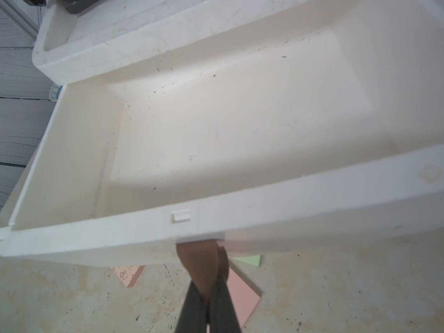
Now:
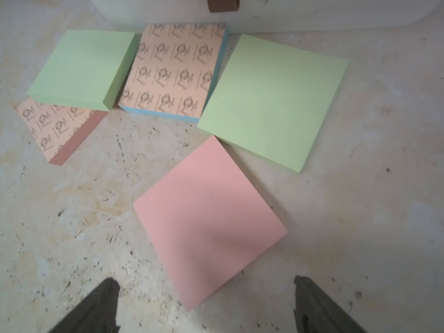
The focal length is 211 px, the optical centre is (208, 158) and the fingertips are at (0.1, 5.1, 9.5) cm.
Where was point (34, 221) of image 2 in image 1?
[121, 328]
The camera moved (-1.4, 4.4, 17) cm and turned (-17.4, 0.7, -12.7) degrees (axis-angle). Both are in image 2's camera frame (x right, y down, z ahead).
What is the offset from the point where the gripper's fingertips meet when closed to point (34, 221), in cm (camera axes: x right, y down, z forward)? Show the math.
In image 1: (121, 328)
Lens distortion: small
Corrected for the turn = (121, 328) rotated by (17.4, -0.7, 12.7) degrees = (108, 223)
Disparity in x = 108 − 34 = 74 px
Pixels from centre = 108 − 208 = -100 px
Depth = (focal length × move right − pixels from centre × move ahead) / disparity = (211 × (-1.4) − (-100) × 17) / 74 = (-295.4 − (-1700)) / 74 = 1404.6 / 74 = 19.0 cm
Right of the camera ≈ -15.7 cm
Down from the camera ≈ 5.3 cm
Offset = (right, down, depth) − fingertips = (-15.7, 5.3, 19.0) − (0.1, 5.1, 9.5) = (-15.8, 0.2, 9.5) cm
Would the fingertips close on that exact spot? no
